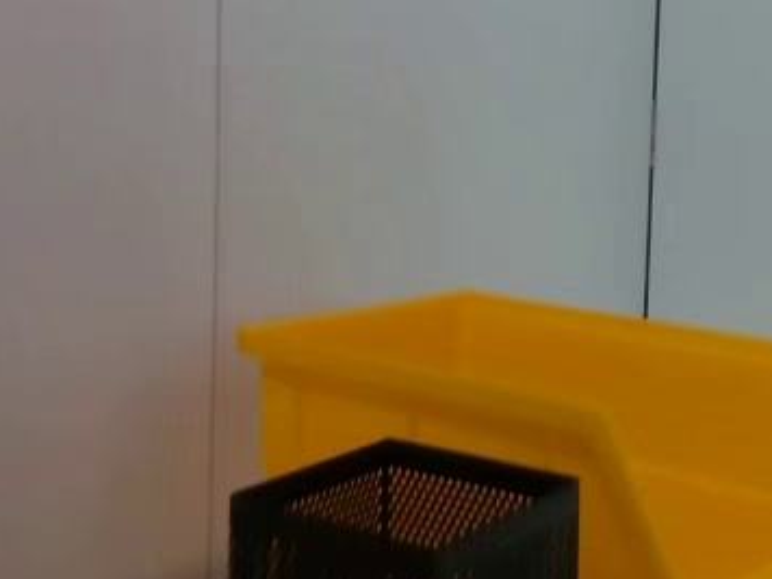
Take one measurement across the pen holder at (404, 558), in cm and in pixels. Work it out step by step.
True size ≈ 9.5 cm
Edge pixels: (230, 564), (577, 564)
Size in pixels = 577 − 230 = 347 px
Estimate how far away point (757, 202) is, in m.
0.866
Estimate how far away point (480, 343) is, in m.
0.612
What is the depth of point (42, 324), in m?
0.507
